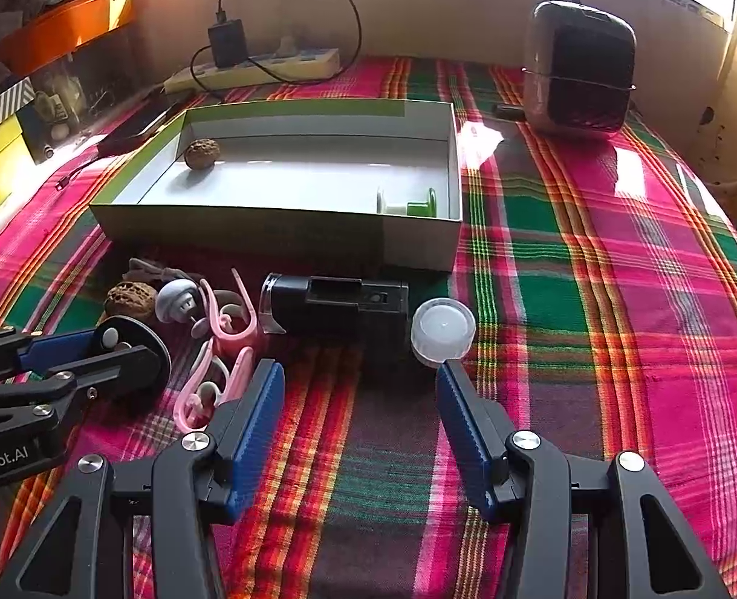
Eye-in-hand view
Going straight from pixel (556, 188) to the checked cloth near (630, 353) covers 14.2 cm.
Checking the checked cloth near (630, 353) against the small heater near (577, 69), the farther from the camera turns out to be the small heater.
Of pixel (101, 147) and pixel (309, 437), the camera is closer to pixel (309, 437).
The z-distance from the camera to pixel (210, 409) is 13.9 cm.
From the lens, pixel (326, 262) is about 20.1 cm away.
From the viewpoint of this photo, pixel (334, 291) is 16.1 cm away.
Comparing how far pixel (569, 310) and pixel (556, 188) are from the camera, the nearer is pixel (569, 310).
